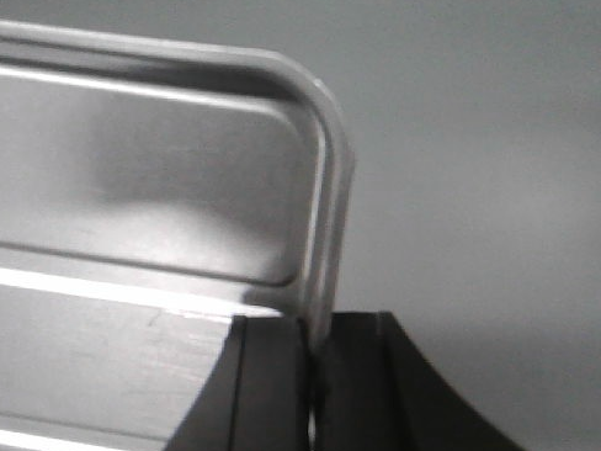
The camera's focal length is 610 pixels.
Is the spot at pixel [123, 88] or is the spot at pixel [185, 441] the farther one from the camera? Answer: The more distant is the spot at pixel [123, 88].
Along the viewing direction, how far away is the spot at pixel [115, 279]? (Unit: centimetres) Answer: The depth is 13.7 cm.
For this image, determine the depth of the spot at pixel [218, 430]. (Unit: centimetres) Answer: Looks like 8.0 cm.
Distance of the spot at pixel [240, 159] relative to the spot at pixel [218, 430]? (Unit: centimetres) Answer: Estimated: 5.8 cm.
